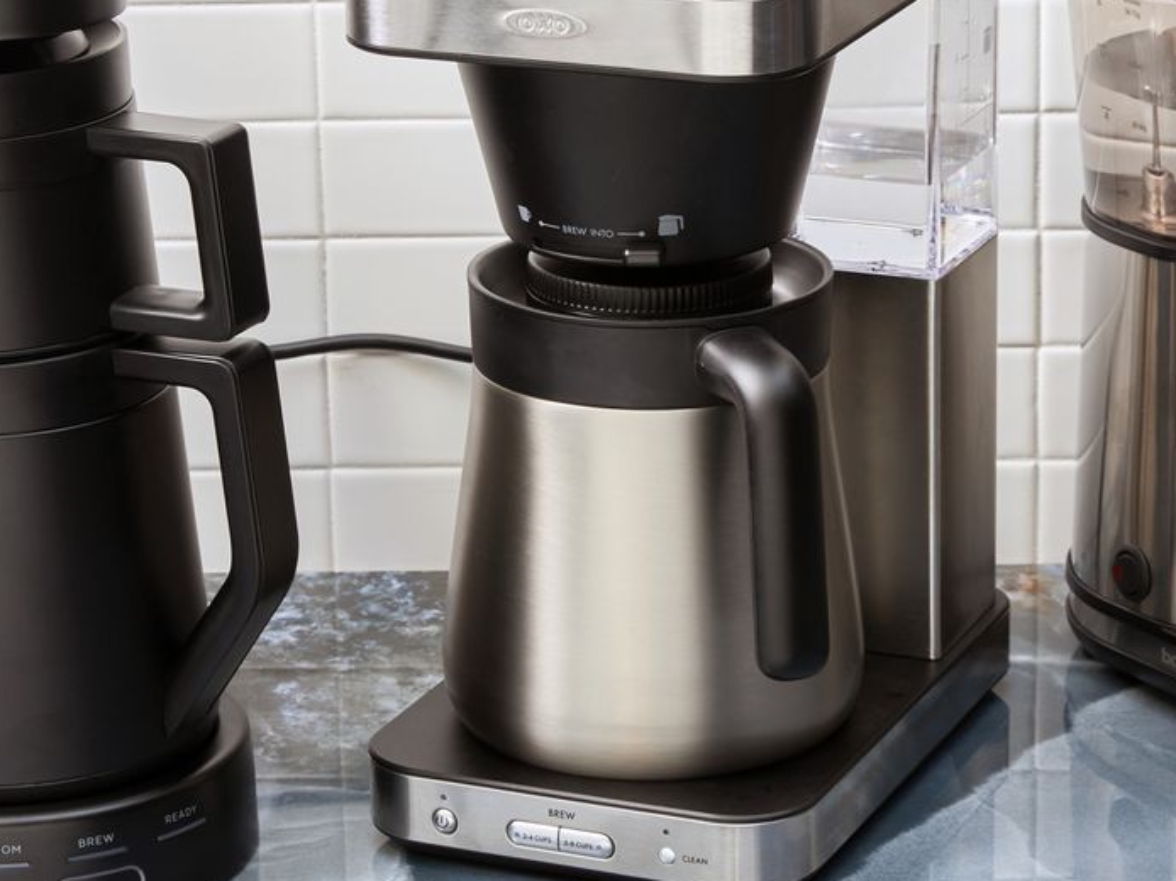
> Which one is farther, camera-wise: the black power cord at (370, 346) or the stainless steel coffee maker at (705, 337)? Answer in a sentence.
From the camera's viewpoint, the farther of the black power cord at (370, 346) and the stainless steel coffee maker at (705, 337) is the black power cord.
